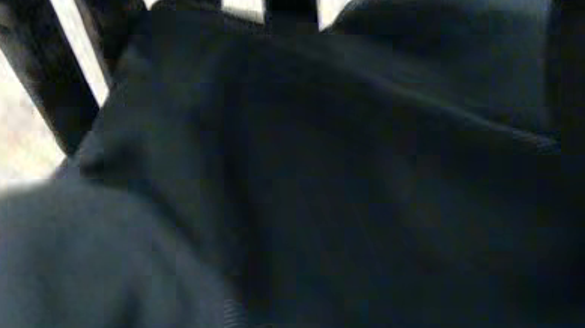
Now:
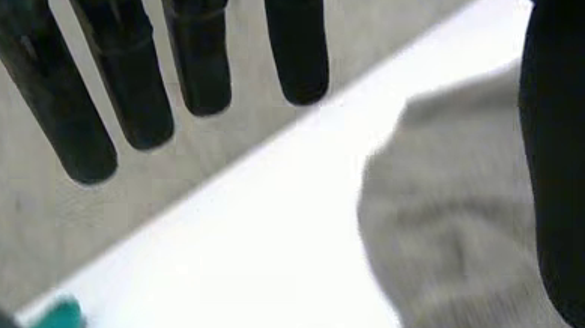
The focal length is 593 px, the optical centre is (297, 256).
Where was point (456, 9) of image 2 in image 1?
out of view
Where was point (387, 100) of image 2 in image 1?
out of view
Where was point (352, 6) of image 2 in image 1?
out of view
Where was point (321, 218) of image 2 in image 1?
out of view
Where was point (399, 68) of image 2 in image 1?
out of view
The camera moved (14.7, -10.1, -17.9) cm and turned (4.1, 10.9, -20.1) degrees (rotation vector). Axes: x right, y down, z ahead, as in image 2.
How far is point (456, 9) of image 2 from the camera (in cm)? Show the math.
Same point in image 1: out of view, so can't triangulate
Depth by eye ≈ 83.9 cm
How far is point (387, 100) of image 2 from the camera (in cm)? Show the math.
Same point in image 1: out of view, so can't triangulate
Depth by eye ≈ 65.8 cm
